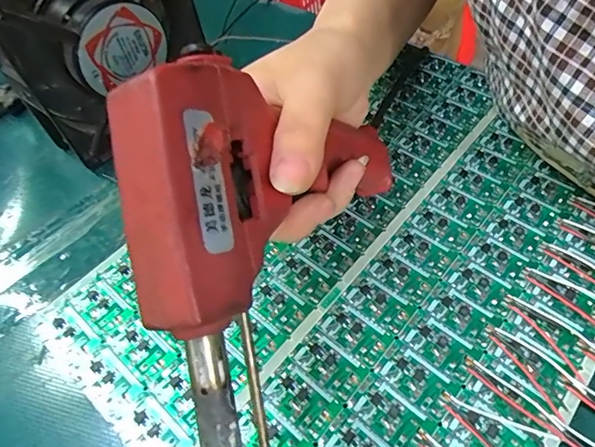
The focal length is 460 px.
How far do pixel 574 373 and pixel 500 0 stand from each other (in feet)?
0.566

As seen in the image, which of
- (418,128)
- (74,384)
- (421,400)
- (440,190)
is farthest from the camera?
(418,128)

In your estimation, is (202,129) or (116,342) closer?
(202,129)

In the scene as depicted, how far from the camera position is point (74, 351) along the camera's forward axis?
0.235m

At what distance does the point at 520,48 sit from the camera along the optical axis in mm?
208

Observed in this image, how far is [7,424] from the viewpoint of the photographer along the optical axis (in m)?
0.229

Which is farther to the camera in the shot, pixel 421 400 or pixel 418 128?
pixel 418 128

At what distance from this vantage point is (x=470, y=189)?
0.264m

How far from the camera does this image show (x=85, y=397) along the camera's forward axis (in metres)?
0.224

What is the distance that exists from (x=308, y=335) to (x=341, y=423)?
42 mm

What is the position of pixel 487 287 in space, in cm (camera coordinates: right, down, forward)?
(9.5, 3.2, 22.8)

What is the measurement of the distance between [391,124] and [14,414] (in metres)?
0.256

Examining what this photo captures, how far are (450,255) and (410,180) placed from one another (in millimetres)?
54

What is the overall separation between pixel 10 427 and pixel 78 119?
7.52 inches

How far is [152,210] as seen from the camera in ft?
0.463

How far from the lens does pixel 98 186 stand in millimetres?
311

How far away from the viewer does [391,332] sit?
0.728ft

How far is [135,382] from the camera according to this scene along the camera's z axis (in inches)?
8.76

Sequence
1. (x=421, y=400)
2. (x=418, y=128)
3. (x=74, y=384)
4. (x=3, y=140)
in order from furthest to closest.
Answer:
(x=3, y=140), (x=418, y=128), (x=74, y=384), (x=421, y=400)

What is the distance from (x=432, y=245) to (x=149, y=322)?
15.4 cm

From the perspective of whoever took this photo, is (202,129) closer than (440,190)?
Yes

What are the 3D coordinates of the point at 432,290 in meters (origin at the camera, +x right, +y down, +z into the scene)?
(0.068, 0.033, 0.232)

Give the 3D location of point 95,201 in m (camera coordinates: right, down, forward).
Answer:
(-0.128, -0.015, 0.306)
